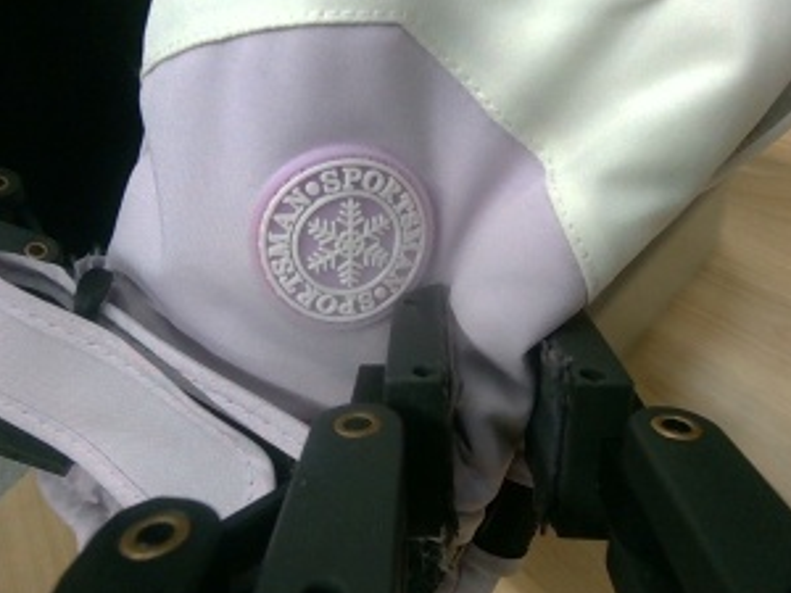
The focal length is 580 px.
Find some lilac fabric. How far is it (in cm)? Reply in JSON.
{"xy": [486, 378], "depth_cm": 8.6}
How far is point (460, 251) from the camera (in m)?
0.086
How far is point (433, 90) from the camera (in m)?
0.080
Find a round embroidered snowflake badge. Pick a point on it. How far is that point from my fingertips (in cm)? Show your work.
Where the fingertips would meet: pixel (471, 343), depth: about 11.2 cm
Round embroidered snowflake badge: pixel (341, 238), depth: about 8.3 cm
Forward = object depth - fingertip depth = 8.3 - 11.2 = -2.9 cm
Right of the fingertips: about -2.1 cm
Down from the fingertips: about -1.7 cm
Total distance = sqrt(forward^2 + right^2 + down^2) = sqrt((-2.9)^2 + (-2.1)^2 + (-1.7)^2) = 4.0 cm
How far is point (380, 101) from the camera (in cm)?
7.9
